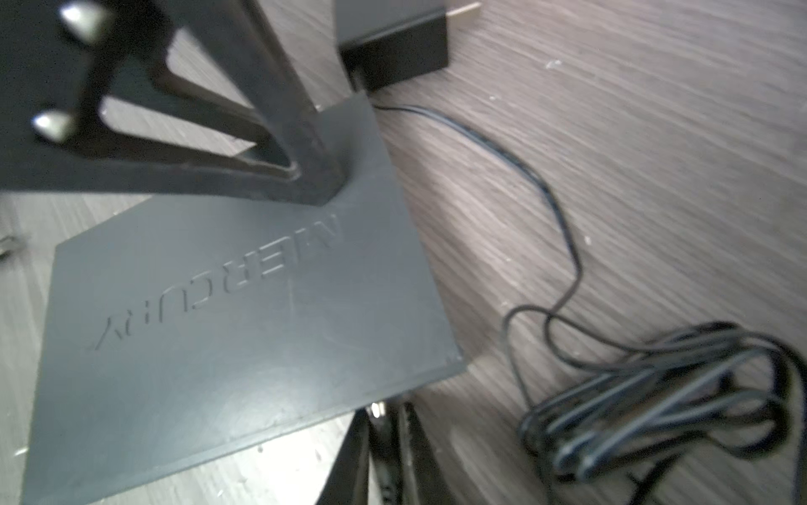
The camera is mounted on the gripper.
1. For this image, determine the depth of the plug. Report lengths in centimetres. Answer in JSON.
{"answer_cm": 11.8}
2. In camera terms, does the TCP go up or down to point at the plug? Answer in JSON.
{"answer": "up"}
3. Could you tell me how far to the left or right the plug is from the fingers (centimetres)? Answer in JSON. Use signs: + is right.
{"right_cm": 0.4}
